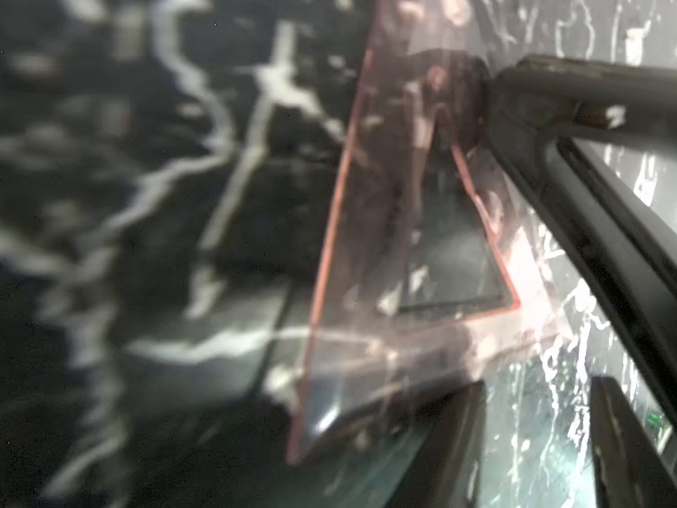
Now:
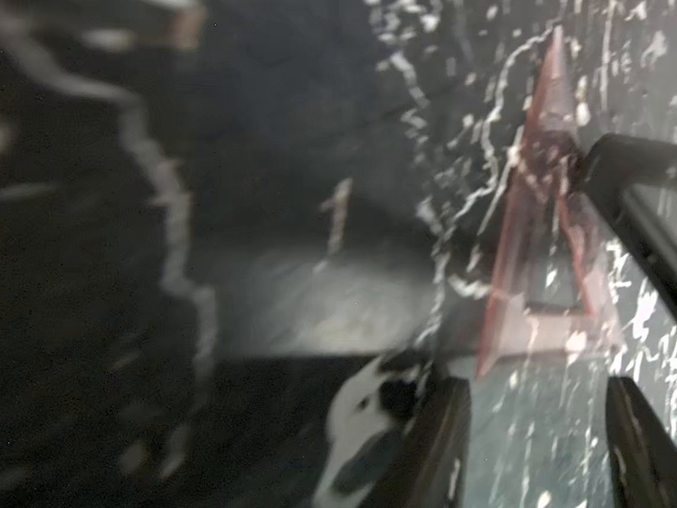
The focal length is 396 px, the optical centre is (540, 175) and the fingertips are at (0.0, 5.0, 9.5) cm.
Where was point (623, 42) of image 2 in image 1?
out of view
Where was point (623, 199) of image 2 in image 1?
[546, 160]
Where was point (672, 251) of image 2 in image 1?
[619, 232]
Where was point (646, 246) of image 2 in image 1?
[580, 231]
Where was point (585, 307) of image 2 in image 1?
[503, 294]
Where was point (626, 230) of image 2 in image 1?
[548, 207]
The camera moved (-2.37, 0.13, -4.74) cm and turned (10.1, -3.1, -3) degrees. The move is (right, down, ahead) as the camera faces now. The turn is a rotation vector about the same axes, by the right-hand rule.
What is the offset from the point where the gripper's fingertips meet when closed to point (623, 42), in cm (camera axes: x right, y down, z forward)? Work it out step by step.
Match in image 1: out of view, so can't triangulate
Depth by eye ≈ 13.5 cm
Right of the camera ≈ 2.9 cm
Down from the camera ≈ -4.3 cm
From the fingertips = (right, down, depth) - fingertips = (2.9, -4.3, 13.5) - (0.0, 5.0, 9.5) = (2.9, -9.3, 4.0) cm
Is that point where the fingertips would close? no
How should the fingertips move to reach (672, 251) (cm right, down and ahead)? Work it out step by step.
Match in image 1: (619, 232)
Lens distortion: small
Without the rotation = (619, 232) rotated by (-10.1, 3.1, 3) degrees = (640, 312)
Shift in y = 312 - 251 = 61 px
Pixels from centre = 312 - 175 = 137 px
Depth = (focal length · move down - pixels from centre · move ahead) / shift = (396 · 0.13 - 137 · (-4.74)) / 61 = (51.48 - (-649.38)) / 61 = 700.86 / 61 = 11.5 cm
Right of the camera = (x - centre x) · depth / focal length = (672 - 540) · 11.5 / 396 = 3.8 cm
Down from the camera = (y - centre y) · depth / focal length = (251 - 175) · 11.5 / 396 = 2.2 cm
From the fingertips = (right, down, depth) - fingertips = (3.8, 2.2, 11.5) - (0.0, 5.0, 9.5) = (3.8, -2.8, 2.0) cm
Is that point where the fingertips would close? no
